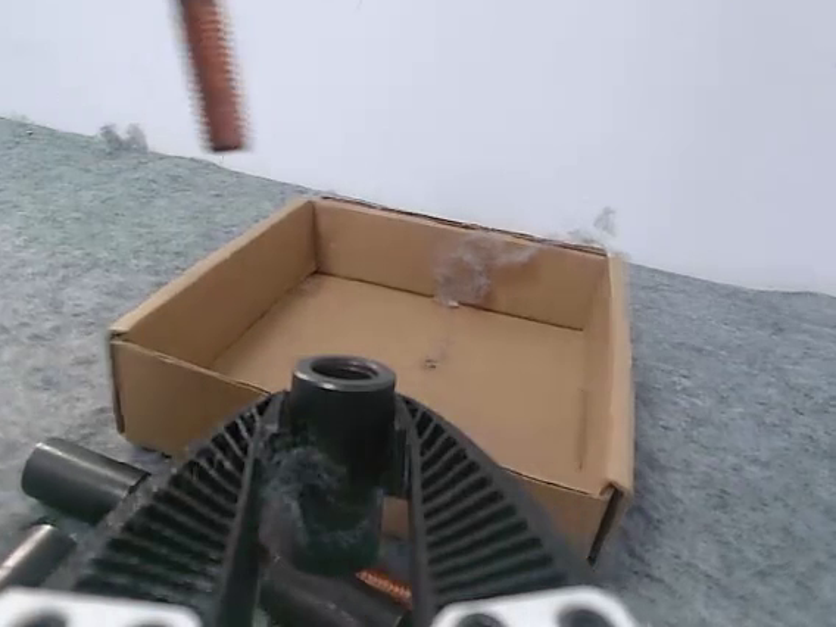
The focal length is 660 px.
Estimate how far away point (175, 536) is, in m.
0.086
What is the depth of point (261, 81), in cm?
50.2
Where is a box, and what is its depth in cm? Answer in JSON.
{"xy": [501, 328], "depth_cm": 33.6}
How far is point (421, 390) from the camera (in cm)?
28.6
